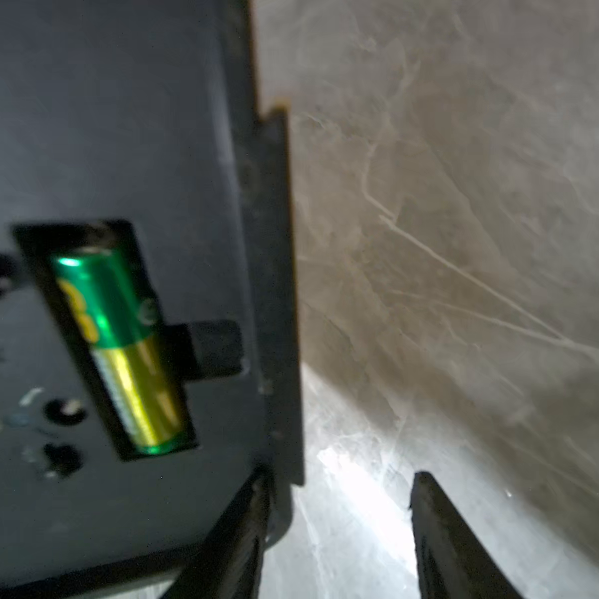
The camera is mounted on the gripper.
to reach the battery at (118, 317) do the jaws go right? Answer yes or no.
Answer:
no
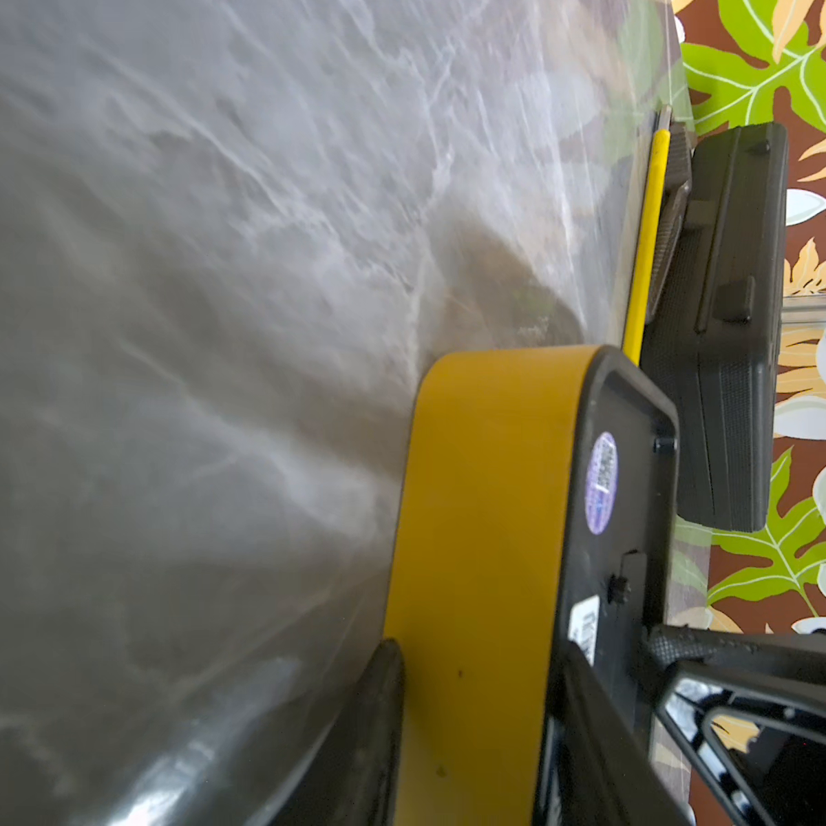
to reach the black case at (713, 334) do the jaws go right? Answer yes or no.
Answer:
yes
